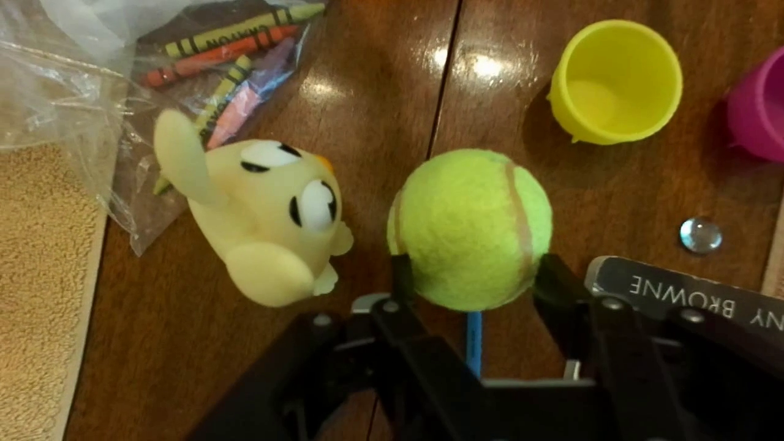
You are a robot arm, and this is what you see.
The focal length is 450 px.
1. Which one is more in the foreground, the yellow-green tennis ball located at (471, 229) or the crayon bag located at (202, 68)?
the yellow-green tennis ball
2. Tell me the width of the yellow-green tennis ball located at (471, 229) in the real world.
55 millimeters
